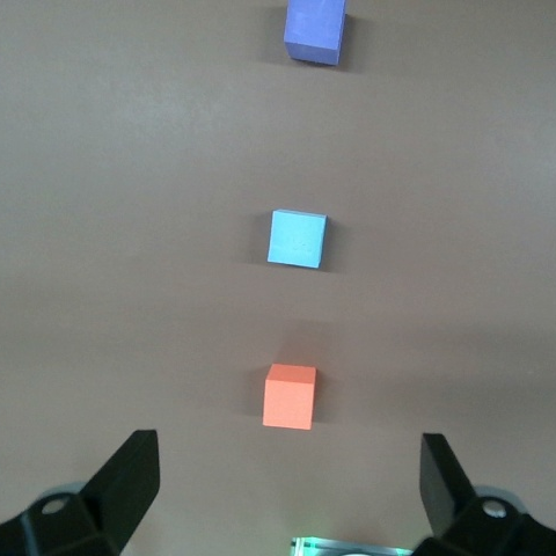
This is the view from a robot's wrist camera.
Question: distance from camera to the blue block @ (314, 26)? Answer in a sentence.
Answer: The blue block @ (314, 26) sits 48.4cm from the camera.

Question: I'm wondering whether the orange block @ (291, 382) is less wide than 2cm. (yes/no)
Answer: no

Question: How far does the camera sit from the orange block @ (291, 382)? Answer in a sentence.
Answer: The camera is separated from the orange block @ (291, 382) by 56.1cm.

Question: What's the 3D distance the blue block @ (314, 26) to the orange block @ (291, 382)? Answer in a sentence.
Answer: The orange block @ (291, 382) lies at a distance from the blue block @ (314, 26) of about 41.3cm.

